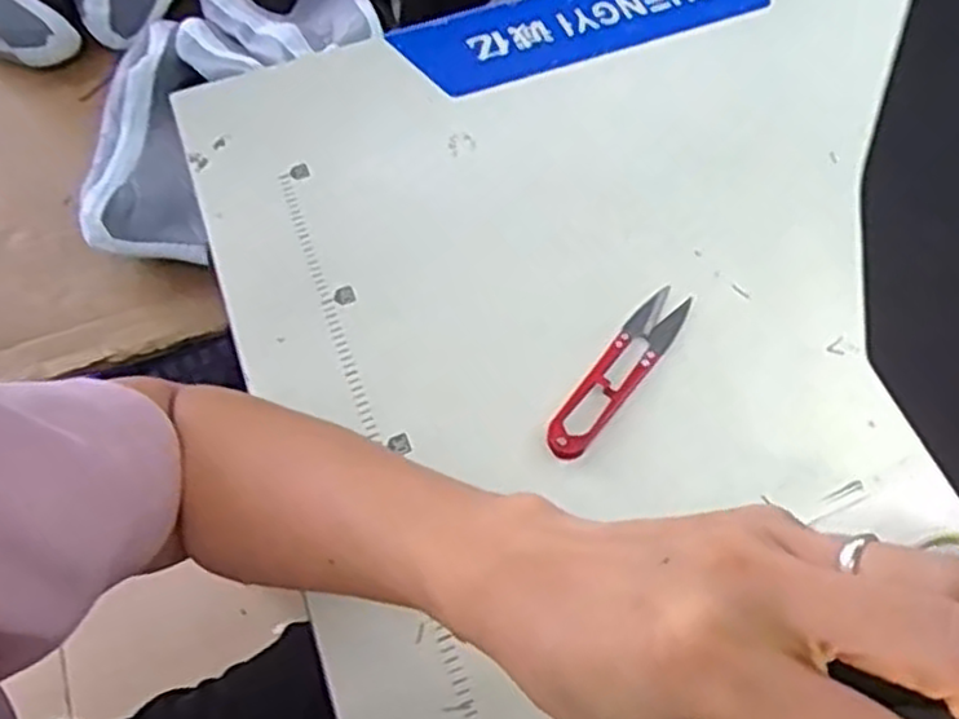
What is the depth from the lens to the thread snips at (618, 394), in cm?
48.4
